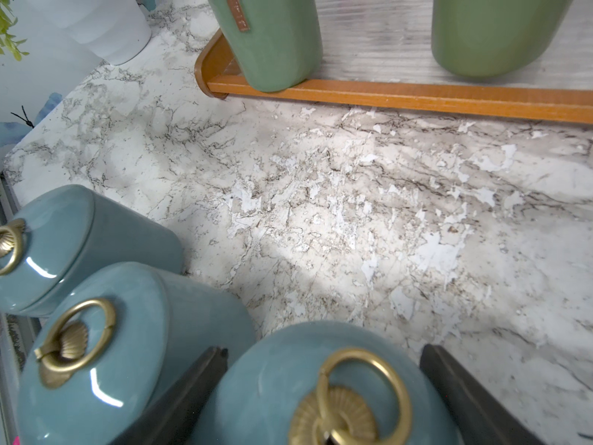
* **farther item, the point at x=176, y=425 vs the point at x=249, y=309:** The point at x=249, y=309
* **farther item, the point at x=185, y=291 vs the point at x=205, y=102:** The point at x=205, y=102
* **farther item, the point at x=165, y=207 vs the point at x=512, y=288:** The point at x=165, y=207
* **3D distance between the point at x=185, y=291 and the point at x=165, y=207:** 0.153 metres
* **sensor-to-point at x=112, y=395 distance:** 0.092 metres
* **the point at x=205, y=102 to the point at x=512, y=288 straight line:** 0.327 metres
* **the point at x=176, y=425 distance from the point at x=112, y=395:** 0.040 metres
